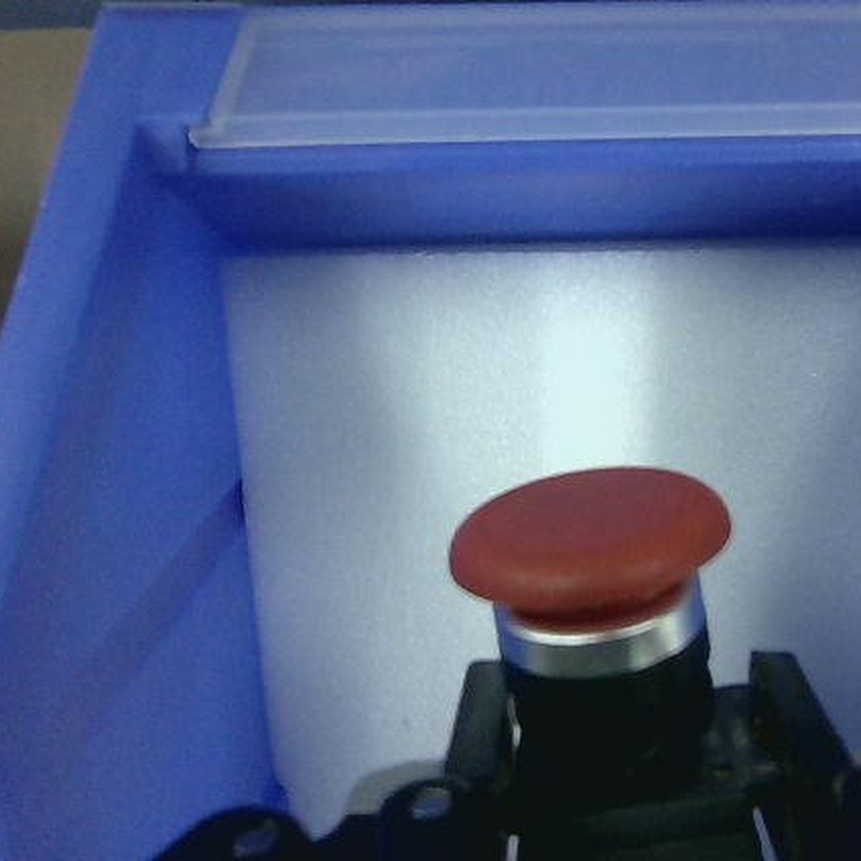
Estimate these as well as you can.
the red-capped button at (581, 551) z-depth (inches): 5
